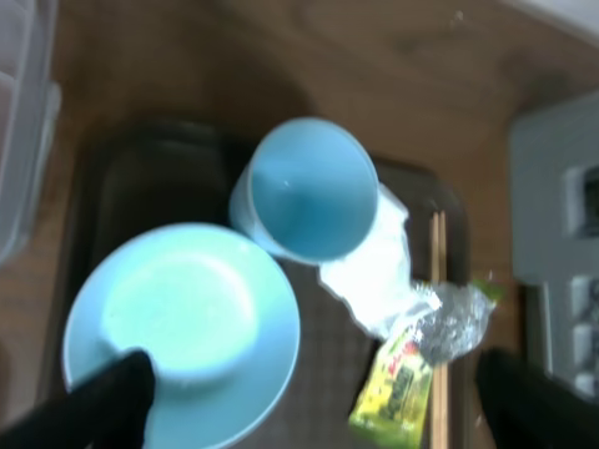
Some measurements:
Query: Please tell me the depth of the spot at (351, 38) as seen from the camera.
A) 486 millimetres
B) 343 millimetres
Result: B)
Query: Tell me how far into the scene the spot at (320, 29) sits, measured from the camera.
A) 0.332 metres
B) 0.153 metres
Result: A)
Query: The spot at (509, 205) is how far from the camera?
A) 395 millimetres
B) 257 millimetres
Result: A)
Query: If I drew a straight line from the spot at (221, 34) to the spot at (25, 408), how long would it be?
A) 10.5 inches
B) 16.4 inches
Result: A)
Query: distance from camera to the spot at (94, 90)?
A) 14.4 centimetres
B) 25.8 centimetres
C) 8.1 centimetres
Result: B)
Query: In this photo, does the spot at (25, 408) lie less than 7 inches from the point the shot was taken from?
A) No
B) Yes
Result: A)
